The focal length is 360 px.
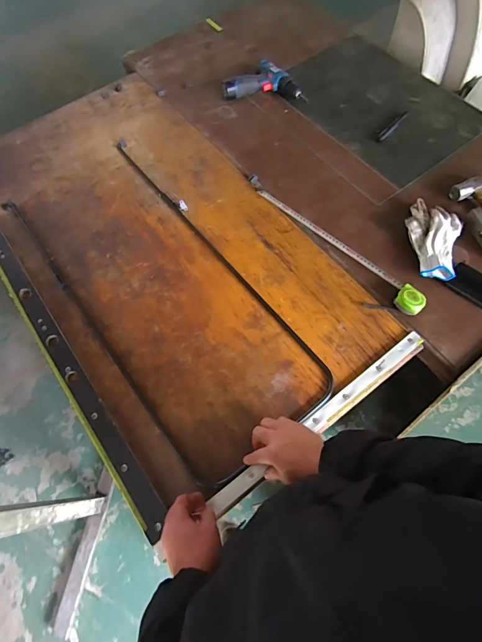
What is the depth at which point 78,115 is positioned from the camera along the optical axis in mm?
1070

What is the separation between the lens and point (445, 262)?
77.6 cm

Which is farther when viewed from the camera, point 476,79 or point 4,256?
point 476,79

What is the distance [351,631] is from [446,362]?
63.9cm

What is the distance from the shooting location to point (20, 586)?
1224mm

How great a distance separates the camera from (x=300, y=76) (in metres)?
1.09

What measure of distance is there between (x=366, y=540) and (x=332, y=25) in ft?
4.88

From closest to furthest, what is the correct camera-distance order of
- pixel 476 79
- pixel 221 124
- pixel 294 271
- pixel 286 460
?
pixel 286 460, pixel 294 271, pixel 221 124, pixel 476 79

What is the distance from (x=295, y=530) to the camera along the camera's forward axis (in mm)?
324

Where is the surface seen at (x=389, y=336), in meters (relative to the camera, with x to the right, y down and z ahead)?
(0.313, 0.032, 0.750)

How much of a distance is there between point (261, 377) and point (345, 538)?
454 mm

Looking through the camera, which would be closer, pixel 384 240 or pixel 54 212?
pixel 384 240

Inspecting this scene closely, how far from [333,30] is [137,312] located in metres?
1.16

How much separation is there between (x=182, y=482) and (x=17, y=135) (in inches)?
42.64

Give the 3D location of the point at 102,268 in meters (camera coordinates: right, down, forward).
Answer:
(-0.331, -0.126, 0.854)

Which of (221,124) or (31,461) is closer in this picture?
(221,124)

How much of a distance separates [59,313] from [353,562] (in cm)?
76.1

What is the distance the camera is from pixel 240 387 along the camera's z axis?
2.378 feet

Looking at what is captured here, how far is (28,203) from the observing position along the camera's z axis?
3.066ft

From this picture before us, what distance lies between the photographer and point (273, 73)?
1.07 metres

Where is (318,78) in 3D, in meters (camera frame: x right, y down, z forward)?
(0.238, -0.747, 1.098)

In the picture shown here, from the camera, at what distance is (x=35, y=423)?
146.3 centimetres

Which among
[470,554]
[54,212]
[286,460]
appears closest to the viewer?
[470,554]
